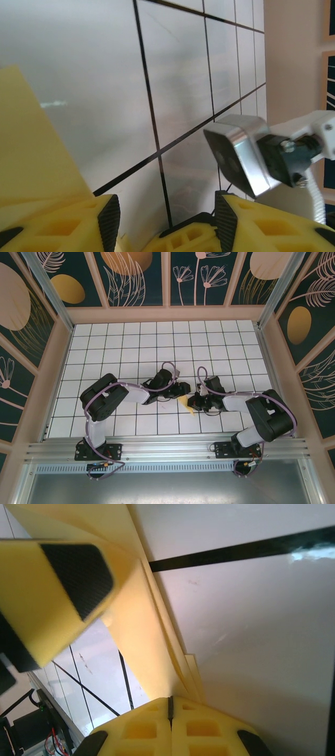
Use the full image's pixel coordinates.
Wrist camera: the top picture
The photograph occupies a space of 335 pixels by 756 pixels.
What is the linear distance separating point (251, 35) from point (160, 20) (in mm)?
261

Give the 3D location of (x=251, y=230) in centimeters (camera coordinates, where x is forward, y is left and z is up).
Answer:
(6.2, -2.5, -3.1)

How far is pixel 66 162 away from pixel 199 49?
0.154 metres

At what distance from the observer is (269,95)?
1.684ft

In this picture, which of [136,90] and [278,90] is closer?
[136,90]

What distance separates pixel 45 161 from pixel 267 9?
54.0 cm

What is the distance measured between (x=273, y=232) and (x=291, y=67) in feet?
1.641

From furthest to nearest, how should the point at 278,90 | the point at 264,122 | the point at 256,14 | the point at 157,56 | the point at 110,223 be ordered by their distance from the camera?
1. the point at 278,90
2. the point at 256,14
3. the point at 157,56
4. the point at 264,122
5. the point at 110,223

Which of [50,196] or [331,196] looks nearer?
[50,196]

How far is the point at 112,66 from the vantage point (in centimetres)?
11.3

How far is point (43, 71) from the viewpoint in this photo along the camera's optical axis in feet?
0.276

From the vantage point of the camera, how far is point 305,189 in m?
0.109

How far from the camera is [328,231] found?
0.063 metres

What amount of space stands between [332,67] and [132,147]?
500mm

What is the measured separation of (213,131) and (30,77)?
0.096 meters

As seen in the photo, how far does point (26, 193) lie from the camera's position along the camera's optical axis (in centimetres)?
7.9

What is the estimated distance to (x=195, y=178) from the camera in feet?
0.644

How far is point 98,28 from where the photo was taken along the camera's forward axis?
4.15 inches

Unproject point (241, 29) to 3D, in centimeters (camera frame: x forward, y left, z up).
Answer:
(30.4, -10.6, 13.7)

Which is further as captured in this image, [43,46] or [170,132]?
[170,132]

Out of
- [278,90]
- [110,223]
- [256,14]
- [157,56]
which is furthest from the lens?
[278,90]

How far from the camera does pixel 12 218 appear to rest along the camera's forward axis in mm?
75

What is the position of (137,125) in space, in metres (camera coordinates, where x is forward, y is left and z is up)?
(0.130, 0.018, 0.000)
